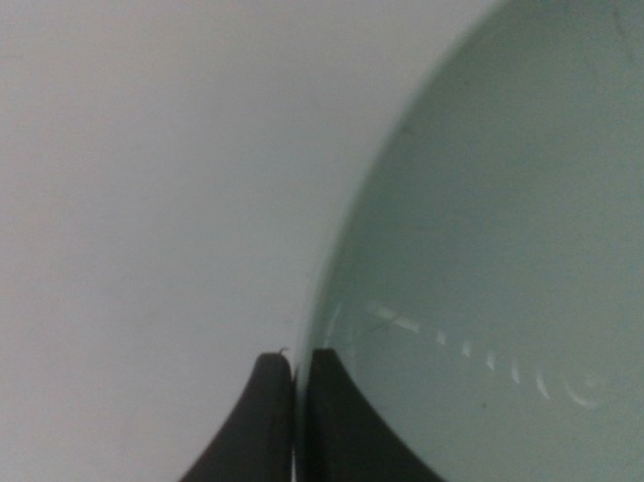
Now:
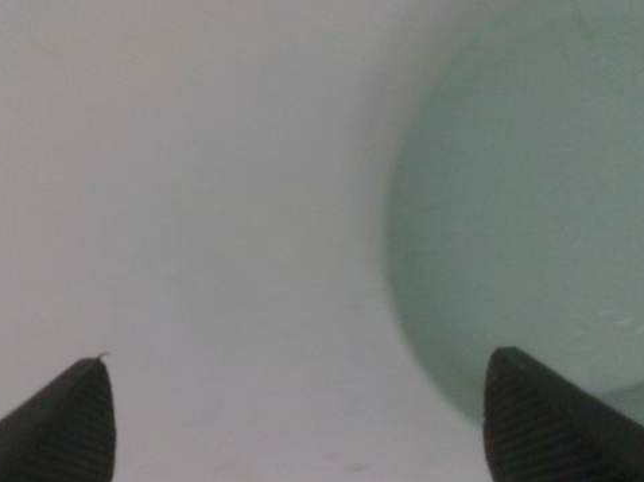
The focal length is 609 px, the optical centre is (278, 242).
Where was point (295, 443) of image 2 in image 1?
hidden
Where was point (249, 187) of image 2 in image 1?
[213, 200]
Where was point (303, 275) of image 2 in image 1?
[261, 286]
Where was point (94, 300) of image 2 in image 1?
[58, 300]
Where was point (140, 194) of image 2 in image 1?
[109, 201]
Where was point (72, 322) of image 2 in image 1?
[35, 320]
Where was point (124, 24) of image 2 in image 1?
[103, 44]
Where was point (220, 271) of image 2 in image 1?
[181, 278]
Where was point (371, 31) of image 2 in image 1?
[331, 63]
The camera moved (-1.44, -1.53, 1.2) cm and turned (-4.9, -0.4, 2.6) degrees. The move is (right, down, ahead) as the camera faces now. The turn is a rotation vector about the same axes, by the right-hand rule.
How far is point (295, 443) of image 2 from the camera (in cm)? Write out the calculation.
Match in image 1: hidden, so can't triangulate
Depth by eye ≈ 24.2 cm
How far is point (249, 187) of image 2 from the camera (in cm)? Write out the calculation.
Match in image 1: (213, 200)
Lens distortion: small
With the camera's turn undone = (213, 200) rotated by (4.9, 0.4, -2.6) degrees = (214, 150)
Disparity in y = 150 − 187 = -37 px
Pixels from centre = 150 − 242 = -92 px
Depth = (focal length × move down − pixels from centre × move ahead) ÷ disparity = (609 × (-1.53) − (-92) × 1.2) ÷ (-37) = (-931.77 − (-110.4)) ÷ (-37) = -821.37 ÷ (-37) = 22.2 cm
